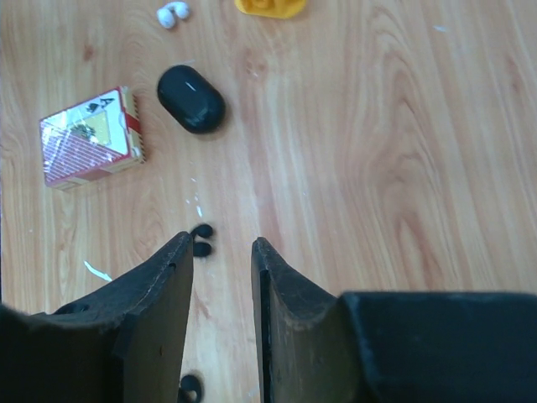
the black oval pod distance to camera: 28.0 cm.
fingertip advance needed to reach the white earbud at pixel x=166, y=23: 23.8 cm.
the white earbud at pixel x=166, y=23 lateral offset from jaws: Left by 5.5 cm.
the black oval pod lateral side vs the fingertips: Left.
